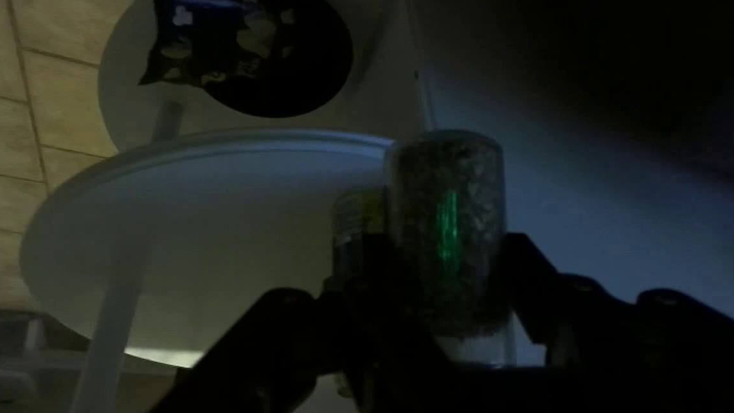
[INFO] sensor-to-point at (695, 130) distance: 31 centimeters
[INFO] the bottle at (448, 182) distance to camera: 15 centimeters
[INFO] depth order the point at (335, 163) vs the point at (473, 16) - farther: the point at (473, 16)
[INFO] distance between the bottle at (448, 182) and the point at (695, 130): 25 centimeters
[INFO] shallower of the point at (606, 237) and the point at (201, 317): the point at (606, 237)
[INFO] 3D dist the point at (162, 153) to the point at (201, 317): 28 centimeters
